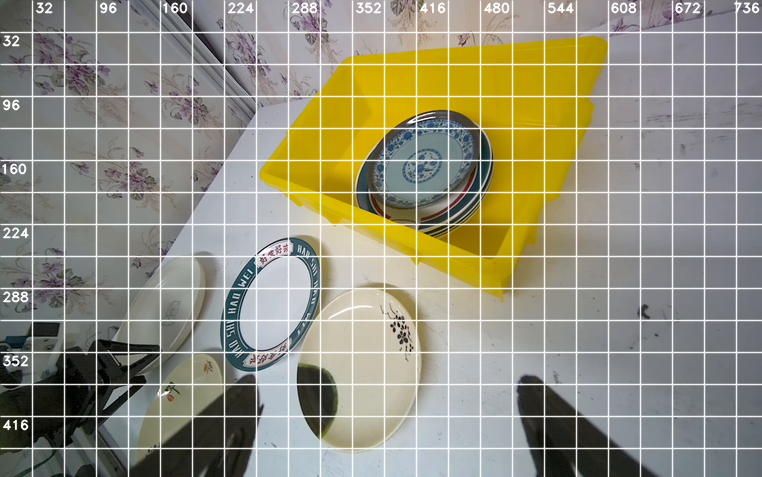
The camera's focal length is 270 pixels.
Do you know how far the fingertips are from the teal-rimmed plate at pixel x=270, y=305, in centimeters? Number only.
35.4
